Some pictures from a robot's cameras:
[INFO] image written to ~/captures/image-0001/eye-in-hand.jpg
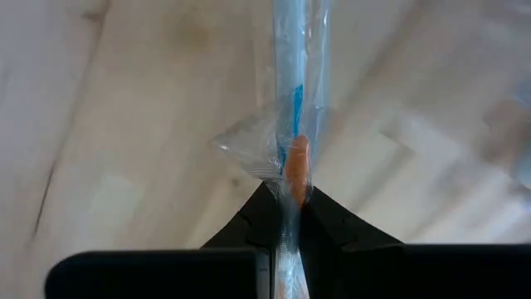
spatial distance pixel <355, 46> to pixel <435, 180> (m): 0.166
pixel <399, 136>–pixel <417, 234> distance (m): 0.149
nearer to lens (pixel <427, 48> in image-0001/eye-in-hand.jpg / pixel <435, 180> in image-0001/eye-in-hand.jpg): pixel <427, 48> in image-0001/eye-in-hand.jpg
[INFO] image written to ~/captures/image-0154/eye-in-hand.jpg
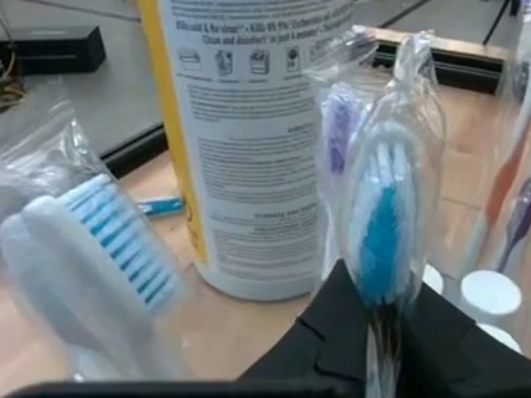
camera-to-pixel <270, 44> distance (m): 0.207
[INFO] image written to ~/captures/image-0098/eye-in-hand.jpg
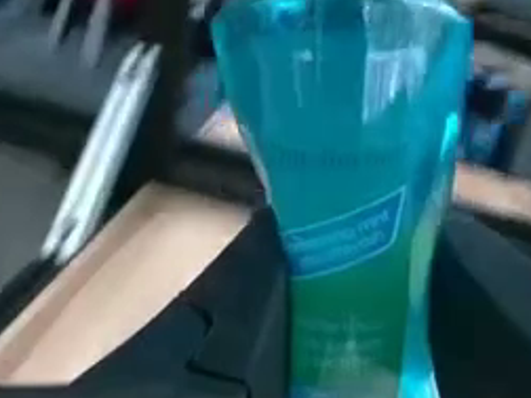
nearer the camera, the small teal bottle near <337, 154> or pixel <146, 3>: small teal bottle near <337, 154>
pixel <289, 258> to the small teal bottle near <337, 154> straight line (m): 0.017
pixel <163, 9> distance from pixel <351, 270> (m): 0.405
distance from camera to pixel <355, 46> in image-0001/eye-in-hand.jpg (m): 0.162
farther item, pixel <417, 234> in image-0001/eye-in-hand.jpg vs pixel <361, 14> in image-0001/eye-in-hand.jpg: pixel <417, 234> in image-0001/eye-in-hand.jpg
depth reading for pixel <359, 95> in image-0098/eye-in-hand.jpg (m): 0.082
